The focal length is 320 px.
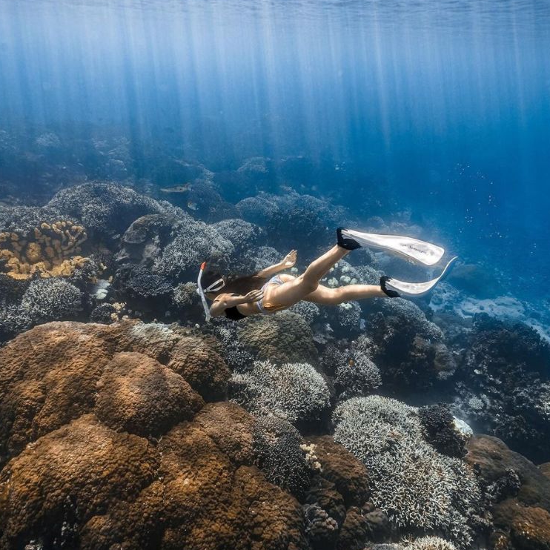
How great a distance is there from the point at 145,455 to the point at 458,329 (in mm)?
14769

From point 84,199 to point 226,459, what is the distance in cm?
1321

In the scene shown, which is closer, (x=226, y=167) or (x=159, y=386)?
(x=159, y=386)

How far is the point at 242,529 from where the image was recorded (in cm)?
383

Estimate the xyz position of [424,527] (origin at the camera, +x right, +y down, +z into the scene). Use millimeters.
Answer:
(2382, 4025, 5096)

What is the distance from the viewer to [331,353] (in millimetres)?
8365

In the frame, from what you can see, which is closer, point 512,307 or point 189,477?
point 189,477

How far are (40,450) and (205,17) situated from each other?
51836 mm

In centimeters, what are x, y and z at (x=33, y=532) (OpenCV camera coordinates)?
(-258, 275, 341)

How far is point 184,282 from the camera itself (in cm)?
934

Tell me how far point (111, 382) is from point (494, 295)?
921 inches

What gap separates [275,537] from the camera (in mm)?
3926

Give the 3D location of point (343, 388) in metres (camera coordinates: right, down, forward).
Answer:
(1.68, 2.79, 7.84)

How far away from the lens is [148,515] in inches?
138

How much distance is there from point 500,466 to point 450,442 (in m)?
1.00

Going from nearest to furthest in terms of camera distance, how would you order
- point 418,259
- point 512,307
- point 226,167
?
point 418,259
point 512,307
point 226,167

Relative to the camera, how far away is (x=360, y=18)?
115ft

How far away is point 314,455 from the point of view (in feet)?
17.7

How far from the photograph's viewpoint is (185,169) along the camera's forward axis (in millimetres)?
26055

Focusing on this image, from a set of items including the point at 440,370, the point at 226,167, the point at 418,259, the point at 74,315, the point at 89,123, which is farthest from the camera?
the point at 89,123

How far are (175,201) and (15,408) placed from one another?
650 inches

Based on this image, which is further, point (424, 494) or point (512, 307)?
point (512, 307)

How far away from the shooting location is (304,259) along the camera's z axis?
48.4ft
